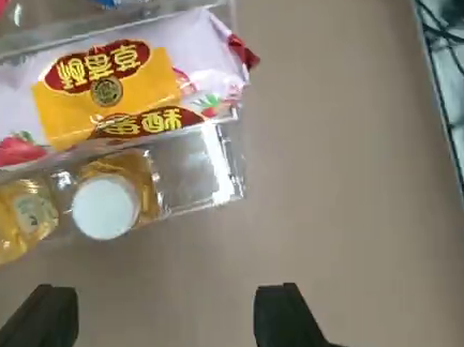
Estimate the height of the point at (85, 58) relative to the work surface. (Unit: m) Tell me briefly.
Relative to the work surface, the height of the point at (85, 58) is 0.171 metres.
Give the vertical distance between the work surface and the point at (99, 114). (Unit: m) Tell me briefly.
The point at (99, 114) is 0.175 metres above the work surface.
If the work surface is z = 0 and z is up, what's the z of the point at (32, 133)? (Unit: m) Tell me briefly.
The point at (32, 133) is 0.178 metres above the work surface.
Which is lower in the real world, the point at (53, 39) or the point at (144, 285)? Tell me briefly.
The one that's lower is the point at (144, 285).
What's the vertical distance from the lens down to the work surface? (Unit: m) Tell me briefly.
The camera is 0.416 metres above the work surface.
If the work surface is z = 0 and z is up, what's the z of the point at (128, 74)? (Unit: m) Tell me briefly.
The point at (128, 74) is 0.176 metres above the work surface.
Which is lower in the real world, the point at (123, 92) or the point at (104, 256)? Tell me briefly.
The one that's lower is the point at (104, 256).
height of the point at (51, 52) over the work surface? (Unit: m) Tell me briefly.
Measured up from the work surface, the point at (51, 52) is at 0.166 metres.
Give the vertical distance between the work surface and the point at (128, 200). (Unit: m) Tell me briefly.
Relative to the work surface, the height of the point at (128, 200) is 0.163 metres.
